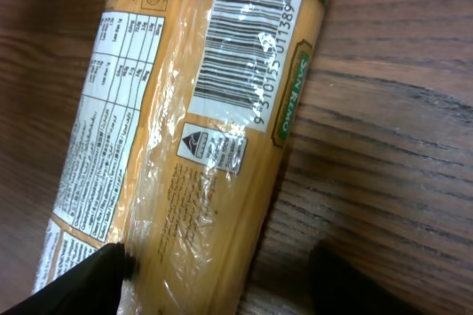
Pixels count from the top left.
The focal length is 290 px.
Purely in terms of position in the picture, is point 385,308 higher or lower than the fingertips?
lower

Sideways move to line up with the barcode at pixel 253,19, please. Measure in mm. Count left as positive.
-10

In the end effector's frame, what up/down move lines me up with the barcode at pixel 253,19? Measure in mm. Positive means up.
72

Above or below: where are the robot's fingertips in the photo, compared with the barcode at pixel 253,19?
below

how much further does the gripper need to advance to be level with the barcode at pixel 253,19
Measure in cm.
2.4

